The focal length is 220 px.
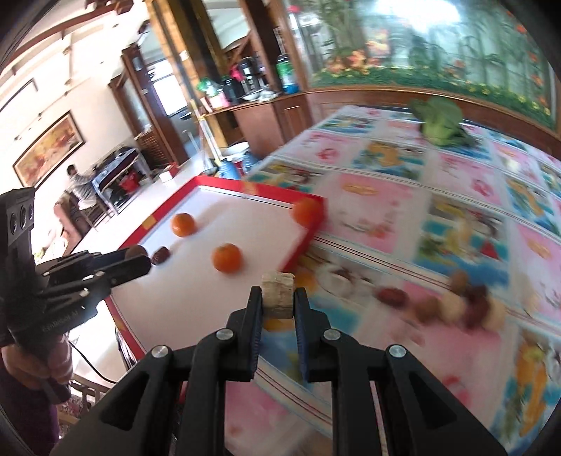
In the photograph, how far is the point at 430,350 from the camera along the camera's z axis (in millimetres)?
122

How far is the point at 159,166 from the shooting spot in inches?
142.98

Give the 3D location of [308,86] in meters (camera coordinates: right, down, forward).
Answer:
(0.210, -1.032, 1.206)

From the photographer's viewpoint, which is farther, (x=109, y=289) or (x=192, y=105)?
(x=192, y=105)

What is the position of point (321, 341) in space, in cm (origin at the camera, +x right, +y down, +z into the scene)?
(1.7, 4.1, 7.7)

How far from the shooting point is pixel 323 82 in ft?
3.756

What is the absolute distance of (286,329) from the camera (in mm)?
178

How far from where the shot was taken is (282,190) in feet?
0.913

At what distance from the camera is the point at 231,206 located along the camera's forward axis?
12.53 inches

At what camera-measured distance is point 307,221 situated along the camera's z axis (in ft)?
0.801

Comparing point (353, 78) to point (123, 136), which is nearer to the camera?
point (353, 78)

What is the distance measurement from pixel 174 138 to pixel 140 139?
1.170 metres

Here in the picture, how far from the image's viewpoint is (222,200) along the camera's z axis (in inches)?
13.33

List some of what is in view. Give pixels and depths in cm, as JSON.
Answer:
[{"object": "pale tan chunk", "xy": [277, 294], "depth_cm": 11.3}, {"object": "worktop", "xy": [378, 196], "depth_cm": 26.3}]

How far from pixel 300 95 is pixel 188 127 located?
370.6cm

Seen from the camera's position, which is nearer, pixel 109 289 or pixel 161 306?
pixel 109 289

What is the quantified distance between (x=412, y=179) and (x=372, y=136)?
7.17 inches

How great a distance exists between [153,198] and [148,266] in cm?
300.0
